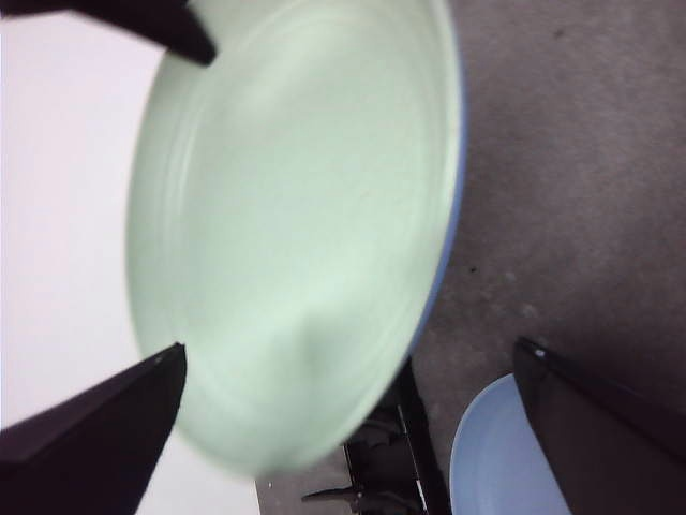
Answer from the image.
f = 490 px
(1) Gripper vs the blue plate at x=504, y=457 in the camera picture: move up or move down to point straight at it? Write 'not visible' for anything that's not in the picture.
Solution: down
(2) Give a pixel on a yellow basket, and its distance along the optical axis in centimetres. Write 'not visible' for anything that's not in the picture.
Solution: not visible
